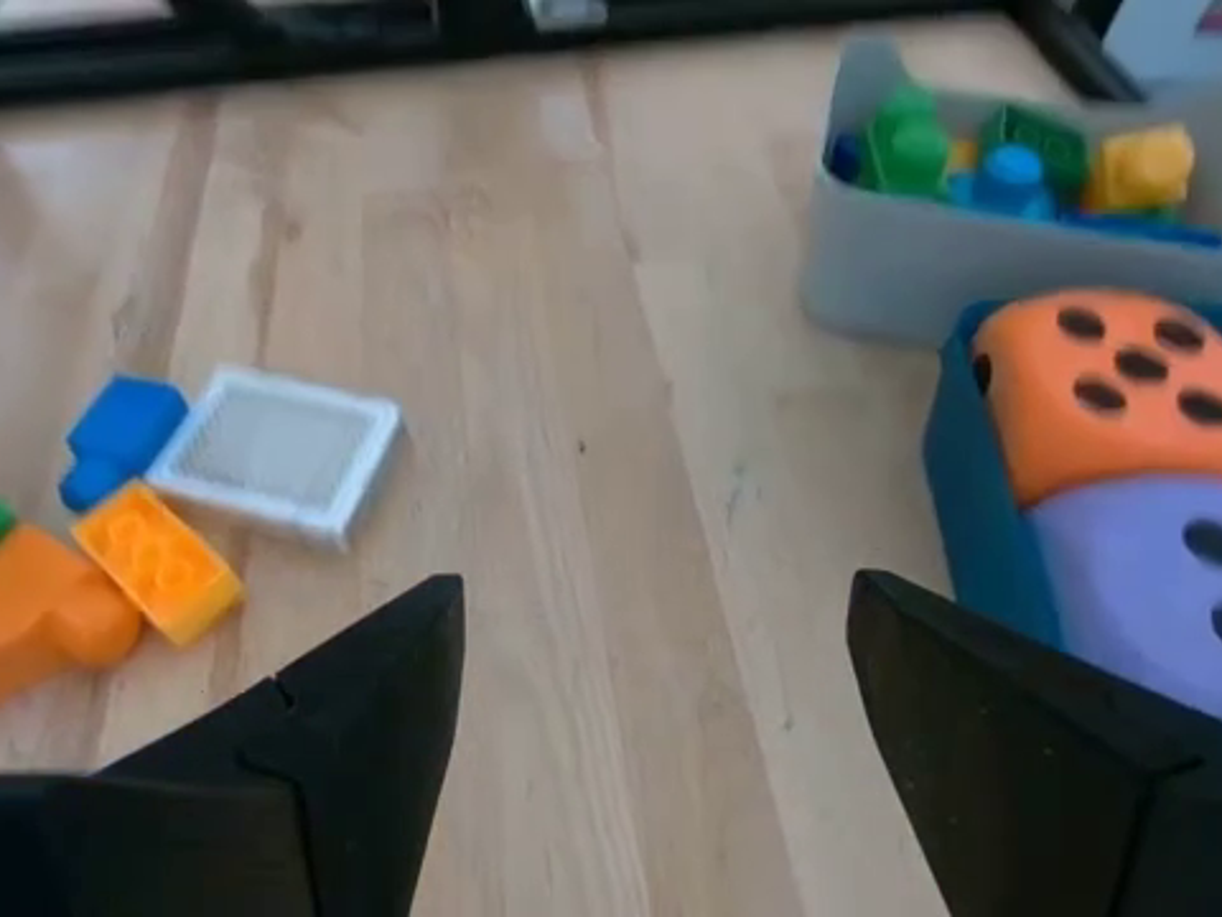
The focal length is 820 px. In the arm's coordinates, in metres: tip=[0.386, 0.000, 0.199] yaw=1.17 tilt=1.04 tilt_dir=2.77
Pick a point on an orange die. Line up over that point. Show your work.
Orange die: pixel (1103, 383)
Where the gripper would land: (641, 902)
Error right in the image: about 0.160 m
Error up in the image: about 0.136 m
Image right, in the arm's axes = (cos(yaw), sin(yaw)) = (cos(1.17), sin(1.17)) = (0.390, 0.921)
Image up, in the arm's axes = (-sin(yaw), cos(yaw)) = (-0.921, 0.390)
Move = error right * image right + error up * image up = 0.160 * (0.390, 0.921) + 0.136 * (-0.921, 0.390) = (-0.063, 0.200) m
Goal = tip + move = (0.386, 0.000) + (-0.063, 0.200) = (0.323, 0.200) m
Length of the move = sqrt((-0.063)^2 + 0.200^2) = 0.210 m
Lined up already (within 0.02 m)? 0.210 >= 0.02, so no
